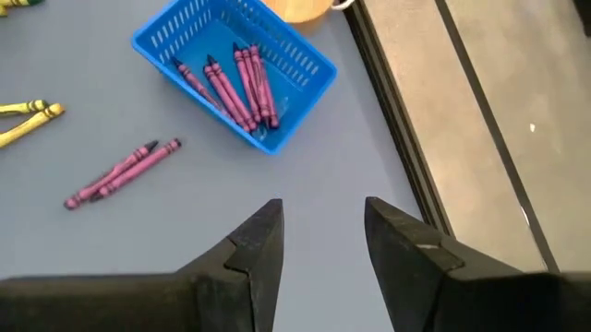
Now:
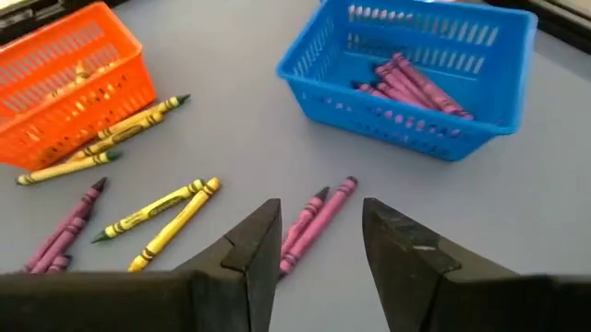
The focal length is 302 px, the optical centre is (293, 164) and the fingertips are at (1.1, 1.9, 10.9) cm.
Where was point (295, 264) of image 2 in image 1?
[112, 192]
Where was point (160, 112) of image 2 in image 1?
[4, 5]
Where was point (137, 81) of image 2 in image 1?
out of view
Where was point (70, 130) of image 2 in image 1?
out of view
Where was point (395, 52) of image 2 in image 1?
[254, 44]
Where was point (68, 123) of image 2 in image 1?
out of view
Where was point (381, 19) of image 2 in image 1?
[249, 12]
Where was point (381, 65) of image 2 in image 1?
[240, 51]
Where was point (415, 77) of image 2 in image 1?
[257, 75]
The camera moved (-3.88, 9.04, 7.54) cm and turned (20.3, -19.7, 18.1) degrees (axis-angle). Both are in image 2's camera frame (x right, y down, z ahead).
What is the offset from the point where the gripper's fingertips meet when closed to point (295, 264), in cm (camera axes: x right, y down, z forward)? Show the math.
Same point in image 1: (112, 192)
Lens distortion: small
Without the rotation = (112, 192) rotated by (-20.3, 19.7, -18.1) degrees = (253, 337)
Disparity in y = 337 - 264 = 73 px
Pixels from centre = 337 - 164 = 173 px
Depth = (focal length × move down - pixels from centre × move ahead) / disparity = (302 × 9.04 - 173 × 7.54) / 73 = (2730.08 - 1304.42) / 73 = 1425.66 / 73 = 19.5 cm
Right of the camera = (x - centre x) × depth / focal length = (295 - 293) × 19.5 / 302 = 0.1 cm
Down from the camera = (y - centre y) × depth / focal length = (264 - 164) × 19.5 / 302 = 6.5 cm
Offset = (right, down, depth) - fingertips = (0.1, 6.5, 19.5) - (1.1, 1.9, 10.9) = (-1.0, 4.6, 8.6) cm
Would the fingertips close on that exact spot? no
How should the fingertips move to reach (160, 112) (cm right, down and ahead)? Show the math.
Same point in image 1: (4, 5)
Lens distortion: small
Without the rotation = (4, 5) rotated by (-20.3, 19.7, -18.1) degrees = (158, 199)
Disparity in y = 199 - 112 = 87 px
Pixels from centre = 199 - 164 = 35 px
Depth = (focal length × move down - pixels from centre × move ahead) / disparity = (302 × 9.04 - 35 × 7.54) / 87 = (2730.08 - 263.9) / 87 = 2466.18 / 87 = 28.3 cm
Right of the camera ≈ -12.7 cm
Down from the camera ≈ -5.0 cm
Offset = (right, down, depth) - fingertips = (-12.7, -5.0, 28.3) - (1.1, 1.9, 10.9) = (-13.8, -6.9, 17.4) cm
Would the fingertips close on that exact spot? no
